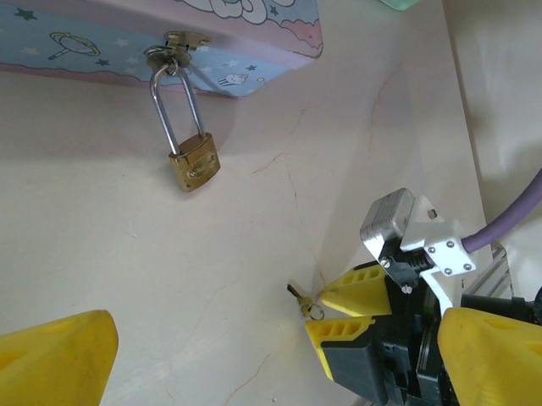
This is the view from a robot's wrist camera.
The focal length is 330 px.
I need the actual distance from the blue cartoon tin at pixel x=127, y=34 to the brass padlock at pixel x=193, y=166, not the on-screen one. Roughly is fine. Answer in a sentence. I get 77 millimetres.
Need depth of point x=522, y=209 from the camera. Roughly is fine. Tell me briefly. 152 millimetres, roughly.
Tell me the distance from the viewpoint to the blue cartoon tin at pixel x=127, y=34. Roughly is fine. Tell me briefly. 144 millimetres from the camera.
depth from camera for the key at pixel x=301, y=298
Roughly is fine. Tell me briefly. 264 millimetres or so.
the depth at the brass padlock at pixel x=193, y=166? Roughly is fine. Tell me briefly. 197 millimetres from the camera.
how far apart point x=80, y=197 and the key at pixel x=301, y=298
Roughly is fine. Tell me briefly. Roughly 172 millimetres in a straight line.
